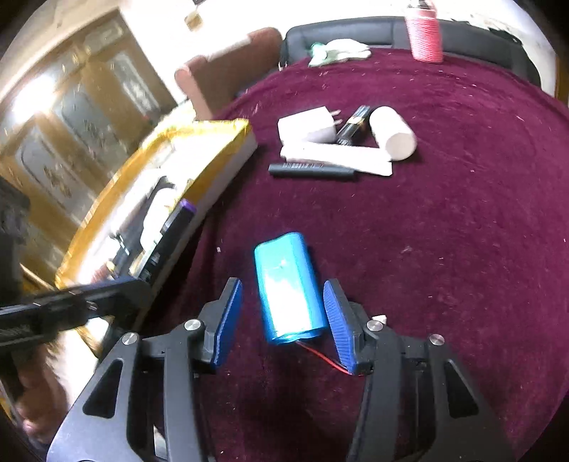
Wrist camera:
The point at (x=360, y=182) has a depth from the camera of 0.171 m.
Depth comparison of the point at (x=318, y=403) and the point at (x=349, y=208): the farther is the point at (x=349, y=208).
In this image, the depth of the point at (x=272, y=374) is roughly 0.110 m.
